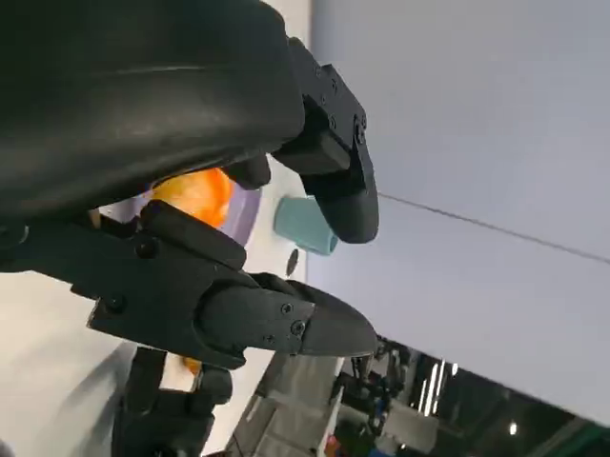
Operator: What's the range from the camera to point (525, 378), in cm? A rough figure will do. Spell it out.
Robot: Seventy-one centimetres.
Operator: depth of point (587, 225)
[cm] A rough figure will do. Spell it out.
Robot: Fifty-two centimetres.
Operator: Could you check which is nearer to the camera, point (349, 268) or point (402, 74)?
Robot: Point (402, 74).
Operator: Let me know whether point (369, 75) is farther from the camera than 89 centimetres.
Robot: No.
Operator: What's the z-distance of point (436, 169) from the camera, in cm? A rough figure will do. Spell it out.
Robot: Fifty-seven centimetres.
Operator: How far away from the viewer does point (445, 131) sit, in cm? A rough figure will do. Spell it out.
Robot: Fifty-four centimetres.
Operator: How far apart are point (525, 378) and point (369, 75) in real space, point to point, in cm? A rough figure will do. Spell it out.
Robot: Sixty-three centimetres.
